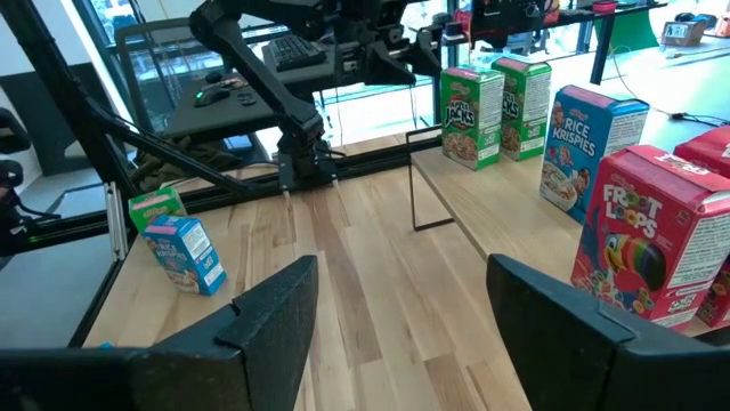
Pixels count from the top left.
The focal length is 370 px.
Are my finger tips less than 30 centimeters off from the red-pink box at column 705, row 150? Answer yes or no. yes
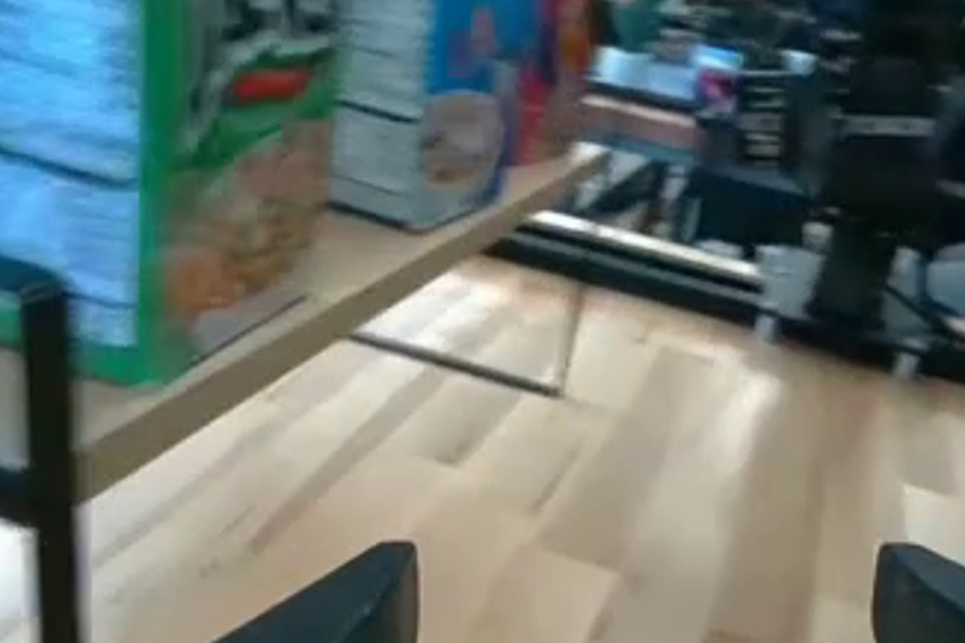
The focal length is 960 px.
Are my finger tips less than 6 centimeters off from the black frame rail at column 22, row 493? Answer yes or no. no
